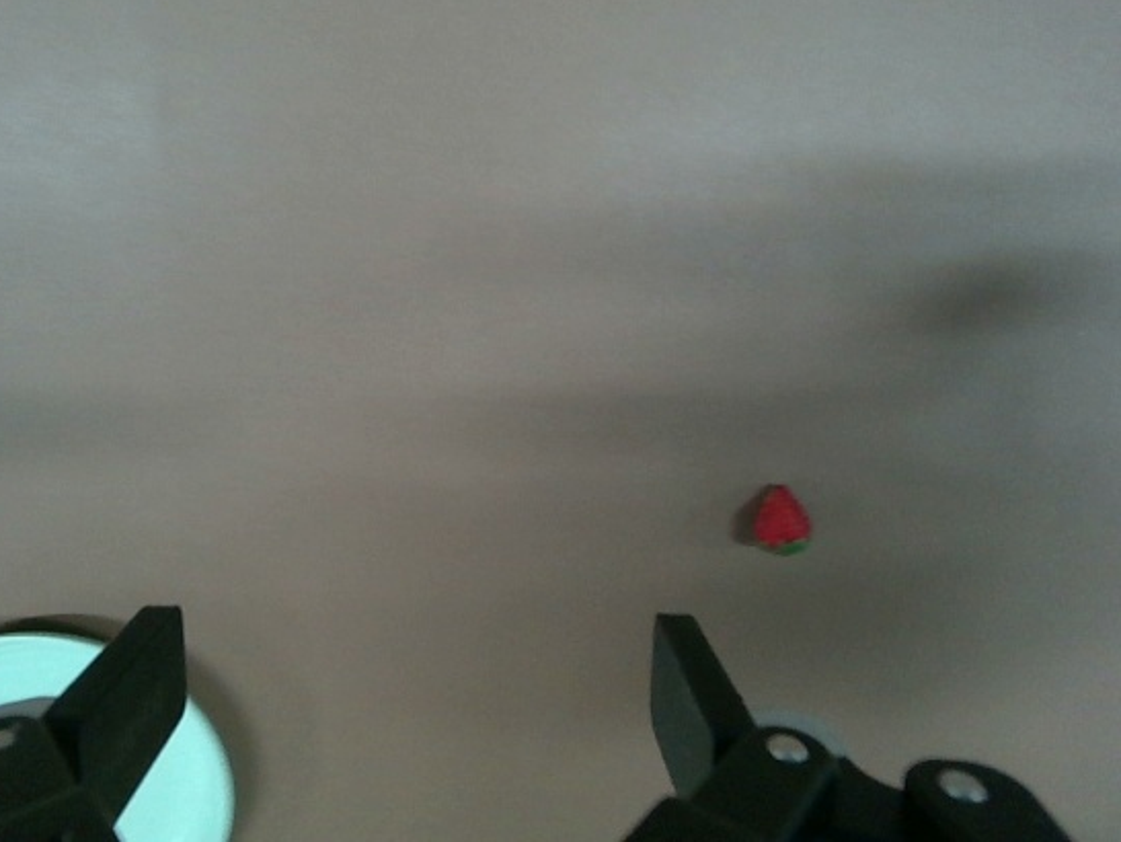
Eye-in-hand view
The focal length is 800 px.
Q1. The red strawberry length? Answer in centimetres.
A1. 4.0

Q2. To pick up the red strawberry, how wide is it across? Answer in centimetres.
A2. 2.8

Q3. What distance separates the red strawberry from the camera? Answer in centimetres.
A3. 44.2

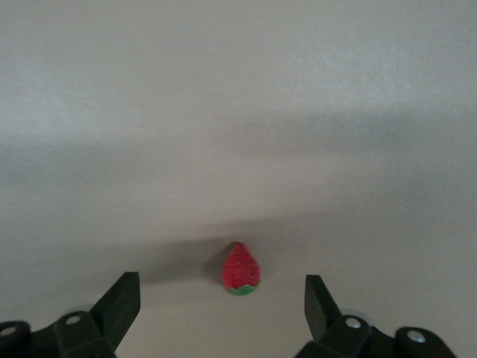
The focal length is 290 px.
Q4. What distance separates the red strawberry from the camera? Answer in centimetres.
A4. 20.4

